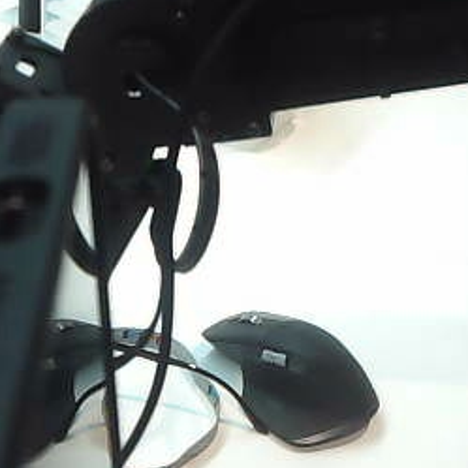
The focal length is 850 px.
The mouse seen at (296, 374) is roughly 103 millimeters across.
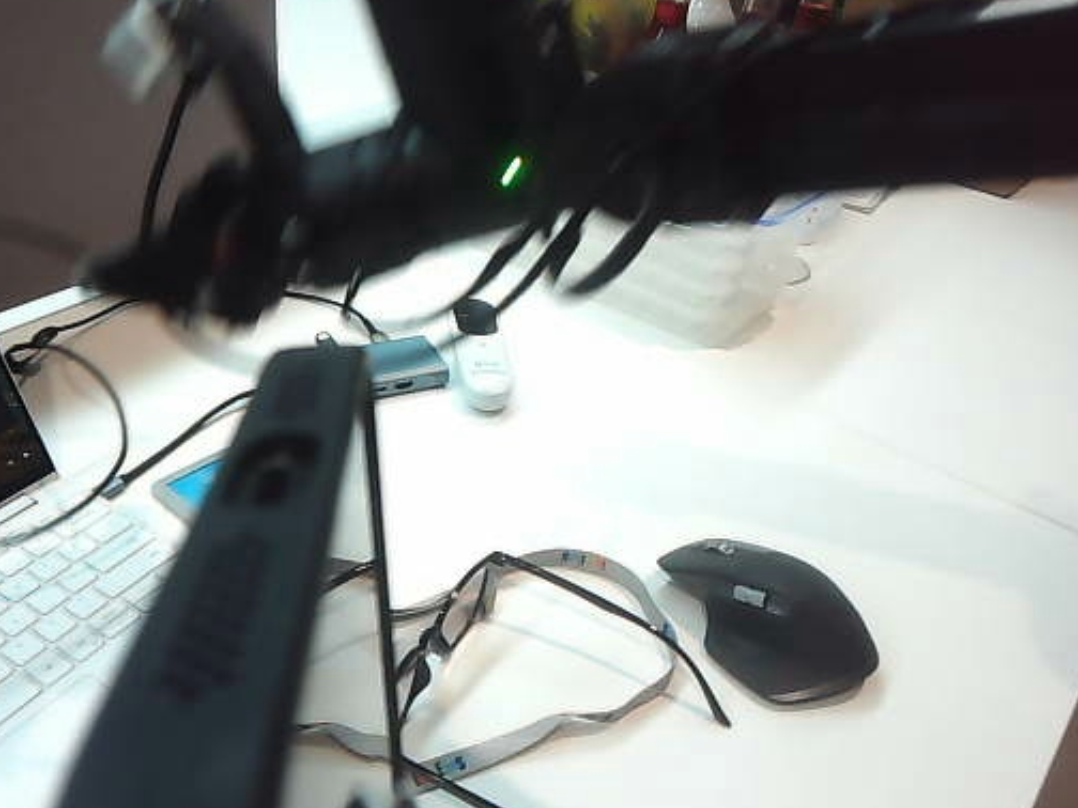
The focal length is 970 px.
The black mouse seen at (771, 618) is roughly 75 millimeters across.
